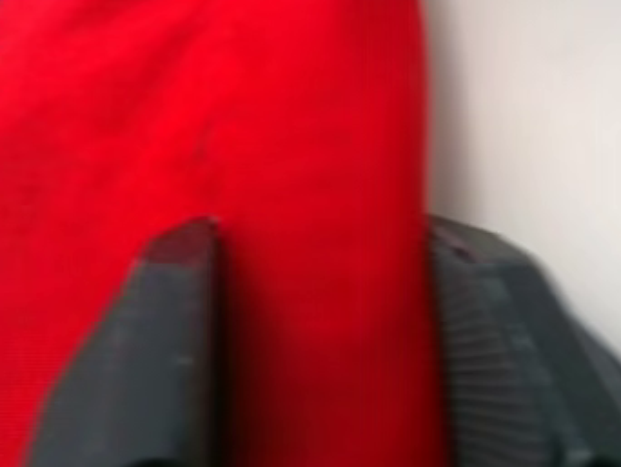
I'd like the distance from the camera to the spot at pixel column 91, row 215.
11.7 centimetres.
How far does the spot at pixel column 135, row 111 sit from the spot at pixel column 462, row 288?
7.6 centimetres.
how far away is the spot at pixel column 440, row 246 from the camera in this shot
8.0 centimetres.
